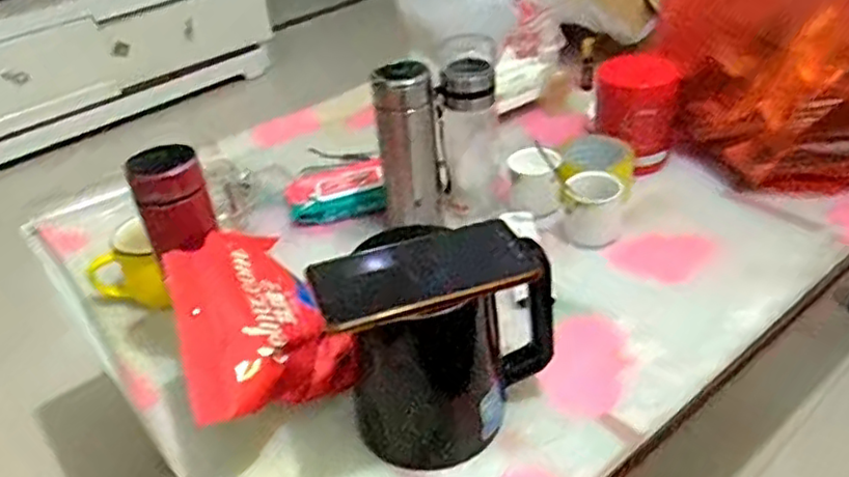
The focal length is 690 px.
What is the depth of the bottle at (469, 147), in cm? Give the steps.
Edge pixels: (468, 57), (468, 217)
Actual size: about 19.4 cm
Apparent size = 217 - 57 = 160 px
Depth = focal length * actual size / apparent size = 690 * 19.4 / 160 = 83.7 cm
